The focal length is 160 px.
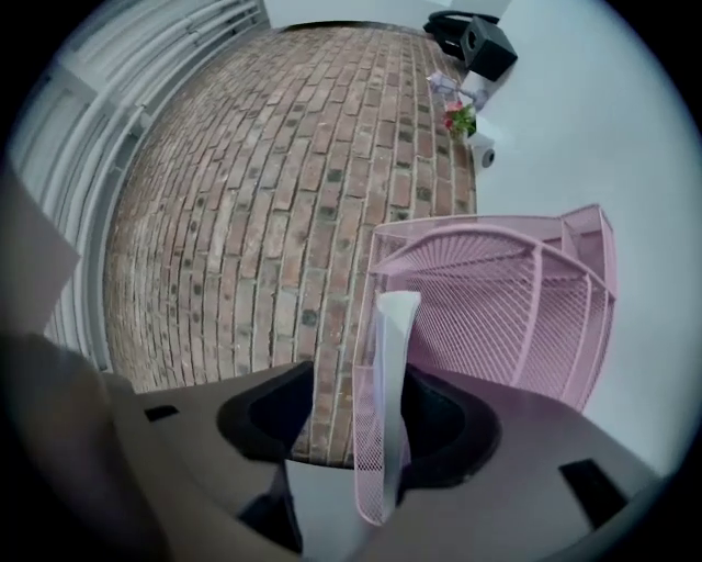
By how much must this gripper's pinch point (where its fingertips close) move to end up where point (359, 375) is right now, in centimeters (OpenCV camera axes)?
(1.9, 18.0, 26.7)

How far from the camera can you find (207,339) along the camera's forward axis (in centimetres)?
37.3

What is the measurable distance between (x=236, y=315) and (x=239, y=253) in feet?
0.54

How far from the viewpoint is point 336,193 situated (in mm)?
384

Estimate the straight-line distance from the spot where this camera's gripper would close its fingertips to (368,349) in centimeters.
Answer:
30.0

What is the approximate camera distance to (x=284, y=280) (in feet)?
1.25

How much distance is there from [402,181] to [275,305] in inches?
17.64

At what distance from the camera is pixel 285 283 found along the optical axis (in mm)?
380

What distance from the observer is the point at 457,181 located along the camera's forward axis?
15.34 inches

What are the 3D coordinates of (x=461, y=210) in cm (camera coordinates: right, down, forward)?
(29.3, -19.3, 38.9)

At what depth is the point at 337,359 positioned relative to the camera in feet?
1.25

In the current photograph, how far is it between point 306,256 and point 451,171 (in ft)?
1.54

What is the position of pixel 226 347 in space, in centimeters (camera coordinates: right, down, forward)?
(-35.3, 18.5, 37.5)

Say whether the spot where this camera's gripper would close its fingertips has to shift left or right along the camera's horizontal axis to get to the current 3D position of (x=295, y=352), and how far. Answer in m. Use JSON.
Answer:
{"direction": "left", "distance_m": 0.138}

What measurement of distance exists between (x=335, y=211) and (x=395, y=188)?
0.17 meters

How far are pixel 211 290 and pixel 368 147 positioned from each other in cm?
58.6

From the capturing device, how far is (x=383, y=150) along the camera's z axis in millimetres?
387

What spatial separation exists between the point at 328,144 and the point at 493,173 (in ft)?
1.49

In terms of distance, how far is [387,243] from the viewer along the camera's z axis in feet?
1.25

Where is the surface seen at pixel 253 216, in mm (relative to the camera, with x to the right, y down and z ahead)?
(-261, -167, 379)

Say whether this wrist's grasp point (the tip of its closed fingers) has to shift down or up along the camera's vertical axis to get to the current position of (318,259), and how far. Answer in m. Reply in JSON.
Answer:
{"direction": "up", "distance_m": 0.102}

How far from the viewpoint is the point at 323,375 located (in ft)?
1.25
